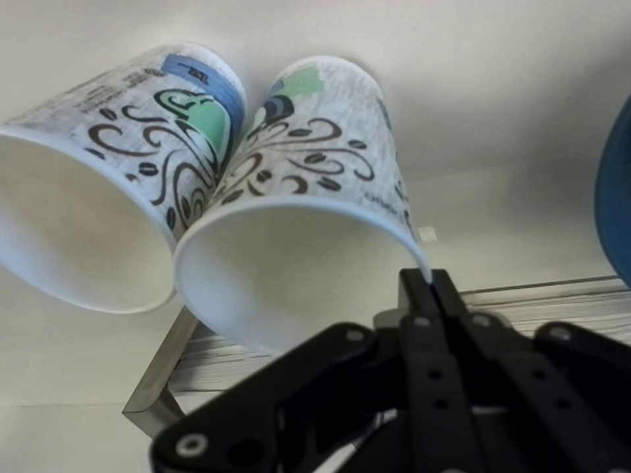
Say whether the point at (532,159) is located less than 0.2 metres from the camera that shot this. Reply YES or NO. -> NO
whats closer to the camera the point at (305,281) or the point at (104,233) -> the point at (305,281)
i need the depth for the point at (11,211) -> 0.202 metres
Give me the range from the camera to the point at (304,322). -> 0.186 metres
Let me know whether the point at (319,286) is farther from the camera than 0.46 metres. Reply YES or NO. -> NO
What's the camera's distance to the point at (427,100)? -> 0.234 metres
